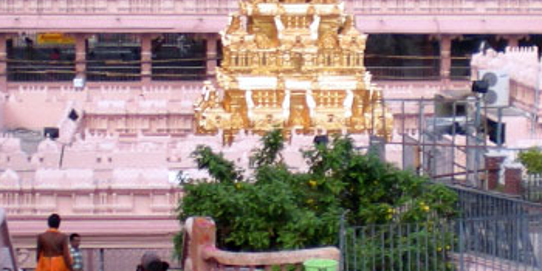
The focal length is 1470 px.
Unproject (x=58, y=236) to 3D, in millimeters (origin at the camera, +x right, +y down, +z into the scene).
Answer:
(-2092, 988, 14542)

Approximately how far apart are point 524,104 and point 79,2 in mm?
15749

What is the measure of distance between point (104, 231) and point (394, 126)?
37.6 feet

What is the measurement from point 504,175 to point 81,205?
649 centimetres

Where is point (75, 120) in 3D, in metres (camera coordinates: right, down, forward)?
(-4.16, -0.33, 31.38)

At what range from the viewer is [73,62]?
42.7 metres

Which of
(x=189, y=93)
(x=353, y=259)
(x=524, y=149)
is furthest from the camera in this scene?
(x=189, y=93)

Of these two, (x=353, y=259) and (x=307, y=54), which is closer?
(x=353, y=259)

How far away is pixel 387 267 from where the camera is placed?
1530 centimetres

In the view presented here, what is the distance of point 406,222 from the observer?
52.8 feet

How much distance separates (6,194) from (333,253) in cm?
958

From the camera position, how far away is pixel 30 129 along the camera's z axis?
33451 millimetres

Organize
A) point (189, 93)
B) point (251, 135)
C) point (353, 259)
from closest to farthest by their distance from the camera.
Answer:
point (353, 259) < point (251, 135) < point (189, 93)

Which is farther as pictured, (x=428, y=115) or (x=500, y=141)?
(x=428, y=115)

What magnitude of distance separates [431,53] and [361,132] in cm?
1844

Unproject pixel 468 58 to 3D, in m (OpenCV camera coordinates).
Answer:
(5.95, -2.33, 44.26)

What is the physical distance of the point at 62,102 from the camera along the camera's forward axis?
111 ft

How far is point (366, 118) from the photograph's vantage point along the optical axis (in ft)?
100

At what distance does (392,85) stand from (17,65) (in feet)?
36.2

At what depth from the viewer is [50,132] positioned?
94.7 feet

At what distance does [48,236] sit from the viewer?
47.7ft

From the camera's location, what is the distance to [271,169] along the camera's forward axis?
666 inches
